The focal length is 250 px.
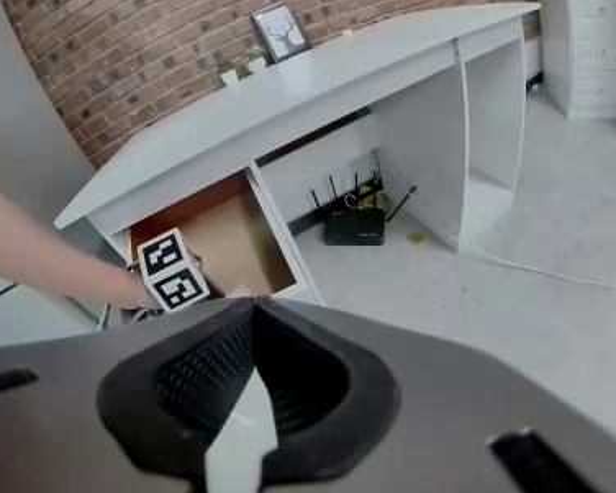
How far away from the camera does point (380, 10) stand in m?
0.742

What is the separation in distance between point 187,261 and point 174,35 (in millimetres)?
792

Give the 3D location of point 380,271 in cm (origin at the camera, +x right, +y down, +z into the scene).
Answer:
(27.1, 9.5, 96.4)

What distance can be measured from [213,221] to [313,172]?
0.573 meters

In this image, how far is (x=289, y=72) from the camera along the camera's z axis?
49.5cm

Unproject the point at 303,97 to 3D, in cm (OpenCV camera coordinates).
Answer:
(0.1, -21.1, 31.8)

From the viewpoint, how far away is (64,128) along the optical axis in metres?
0.509

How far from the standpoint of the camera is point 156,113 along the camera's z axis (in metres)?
0.684

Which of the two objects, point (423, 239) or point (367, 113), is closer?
point (367, 113)

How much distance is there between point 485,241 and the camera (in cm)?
86.1

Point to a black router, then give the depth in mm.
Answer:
(356,225), 1082 mm

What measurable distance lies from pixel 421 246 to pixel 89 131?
4.343 ft

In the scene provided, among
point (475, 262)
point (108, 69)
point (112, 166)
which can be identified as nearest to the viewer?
point (112, 166)

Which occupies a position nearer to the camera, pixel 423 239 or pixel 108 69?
pixel 108 69

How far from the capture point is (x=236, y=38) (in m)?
0.630

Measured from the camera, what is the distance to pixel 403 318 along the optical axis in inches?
32.71

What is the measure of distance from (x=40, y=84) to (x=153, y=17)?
1.472 ft

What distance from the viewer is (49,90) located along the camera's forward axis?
458mm
